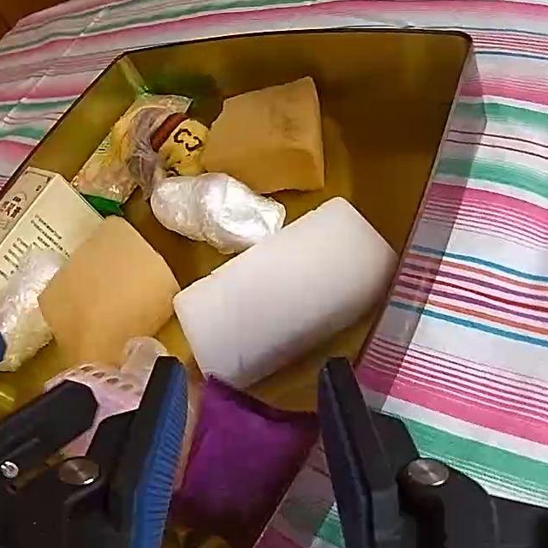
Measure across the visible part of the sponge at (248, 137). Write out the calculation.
Actual span: about 6.3 cm
Opposite edges: (207, 141), (320, 132)
Span in the image = sqrt((320 - 207)^2 + (141 - 132)^2) = 113 px
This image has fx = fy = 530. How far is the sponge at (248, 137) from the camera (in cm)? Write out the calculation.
Distance = focal length * actual span / span in the image = 530 * 6.3 / 113 = 29.5 cm
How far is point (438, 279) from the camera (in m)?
0.221
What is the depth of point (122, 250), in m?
0.256
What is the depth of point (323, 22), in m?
0.389
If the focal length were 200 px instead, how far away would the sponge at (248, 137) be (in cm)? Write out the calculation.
Distance = focal length * actual span / span in the image = 200 * 6.3 / 113 = 11.2 cm
